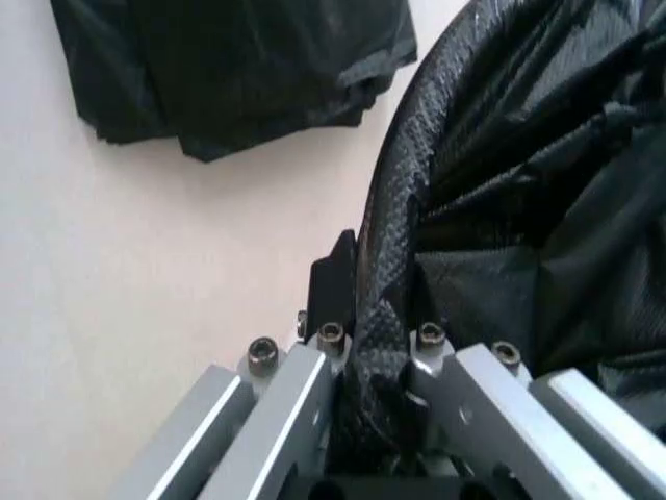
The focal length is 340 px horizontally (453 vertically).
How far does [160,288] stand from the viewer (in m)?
0.38

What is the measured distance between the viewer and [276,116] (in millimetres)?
344

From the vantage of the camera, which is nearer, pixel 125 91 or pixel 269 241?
pixel 125 91

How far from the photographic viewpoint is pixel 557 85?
0.13m

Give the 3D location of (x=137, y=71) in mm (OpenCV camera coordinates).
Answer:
(-165, -116, 285)

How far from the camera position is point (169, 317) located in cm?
39.0

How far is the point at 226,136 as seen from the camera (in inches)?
12.91

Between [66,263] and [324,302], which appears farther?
[66,263]

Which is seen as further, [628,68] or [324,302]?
[628,68]

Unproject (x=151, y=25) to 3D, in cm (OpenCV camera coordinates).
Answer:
(-14.7, -13.9, 27.2)

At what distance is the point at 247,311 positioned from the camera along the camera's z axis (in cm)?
44.9

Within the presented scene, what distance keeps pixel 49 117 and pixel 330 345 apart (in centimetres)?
32.1

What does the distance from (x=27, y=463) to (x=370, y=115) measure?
1.636 ft

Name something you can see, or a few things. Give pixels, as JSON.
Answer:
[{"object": "bag", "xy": [379, 313]}]

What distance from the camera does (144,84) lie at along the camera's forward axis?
29.0 cm

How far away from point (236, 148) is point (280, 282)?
17.1 cm

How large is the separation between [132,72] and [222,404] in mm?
292

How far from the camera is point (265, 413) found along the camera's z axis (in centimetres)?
6.9
